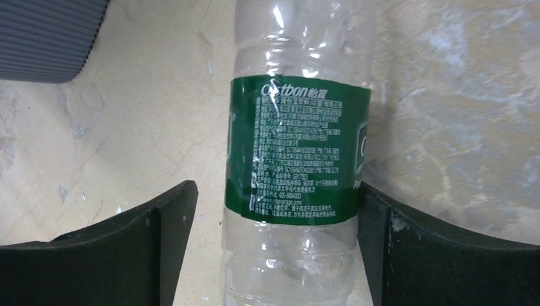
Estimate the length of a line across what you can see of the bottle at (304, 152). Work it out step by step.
True size ~ 5.6 cm
Edges: (227, 148), (363, 156)
Size in the image = sqrt((363 - 227)**2 + (156 - 148)**2) = 136 px
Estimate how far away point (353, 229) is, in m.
0.120
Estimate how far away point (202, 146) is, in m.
0.194
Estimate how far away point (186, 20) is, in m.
0.192
